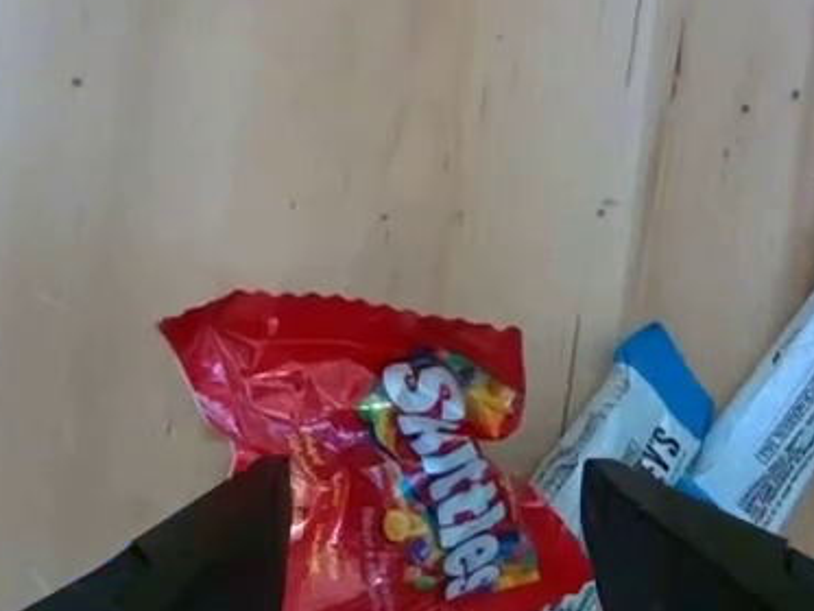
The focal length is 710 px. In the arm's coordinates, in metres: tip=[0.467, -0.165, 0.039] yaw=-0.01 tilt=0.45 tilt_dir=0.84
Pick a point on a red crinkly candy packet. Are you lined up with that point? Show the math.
Red crinkly candy packet: at (356, 387)
Spot straight below the gripper: (418, 477)
Offset right in the picture ≈ -0.011 m
Offset up in the picture ≈ 0.015 m
Picture right, in the arm's axes = (cos(yaw), sin(yaw)) = (cos(-0.01), sin(-0.01)) = (1.000, -0.010)
Picture up, in the arm's axes = (-sin(yaw), cos(yaw)) = (0.010, 1.000)
Move = offset right × picture right + offset up × picture up = -0.011 × (1.000, -0.010) + 0.015 × (0.010, 1.000) = (-0.011, 0.015) m
Target = tip + move = (0.467, -0.165) + (-0.011, 0.015) = (0.456, -0.150) m
Length of the move = √((-0.011)² + 0.015²) = 0.019 m
Lined up (within 0.02 m)? 0.019 < 0.02, so yes
